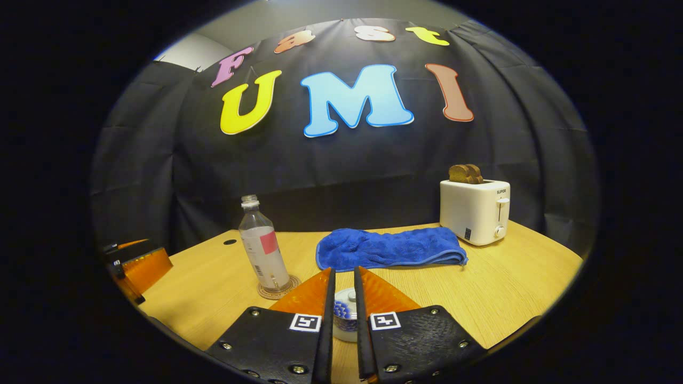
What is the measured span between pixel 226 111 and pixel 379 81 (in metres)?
0.663

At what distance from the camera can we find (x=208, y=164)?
1.973ft

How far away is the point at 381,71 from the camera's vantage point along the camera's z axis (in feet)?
1.570

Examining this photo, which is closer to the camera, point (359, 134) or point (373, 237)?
point (373, 237)

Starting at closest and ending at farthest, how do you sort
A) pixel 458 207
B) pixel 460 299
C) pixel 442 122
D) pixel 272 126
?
pixel 460 299 < pixel 458 207 < pixel 442 122 < pixel 272 126

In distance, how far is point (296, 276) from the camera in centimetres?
30.4

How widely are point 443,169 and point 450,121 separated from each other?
0.687 feet

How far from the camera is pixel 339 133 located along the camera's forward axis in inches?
20.98

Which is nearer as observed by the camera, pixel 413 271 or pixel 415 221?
pixel 413 271

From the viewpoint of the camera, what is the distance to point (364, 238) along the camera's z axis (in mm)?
415

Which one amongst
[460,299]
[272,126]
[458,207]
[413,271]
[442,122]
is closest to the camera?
[460,299]

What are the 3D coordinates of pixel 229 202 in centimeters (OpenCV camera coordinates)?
(-50.3, 3.1, 63.8)

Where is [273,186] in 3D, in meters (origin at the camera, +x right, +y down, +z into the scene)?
(-0.256, -0.041, 0.594)

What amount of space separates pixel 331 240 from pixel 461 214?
0.340 metres

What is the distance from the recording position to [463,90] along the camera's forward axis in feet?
1.440

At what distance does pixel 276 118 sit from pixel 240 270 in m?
0.585

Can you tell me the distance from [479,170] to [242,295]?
62.5cm

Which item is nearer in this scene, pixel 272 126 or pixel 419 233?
pixel 419 233

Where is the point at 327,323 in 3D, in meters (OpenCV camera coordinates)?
(-0.008, 0.072, 0.062)

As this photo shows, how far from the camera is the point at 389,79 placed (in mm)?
479

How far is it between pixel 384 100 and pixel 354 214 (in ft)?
1.531

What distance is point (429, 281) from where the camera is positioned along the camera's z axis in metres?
0.235

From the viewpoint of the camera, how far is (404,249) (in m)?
0.342
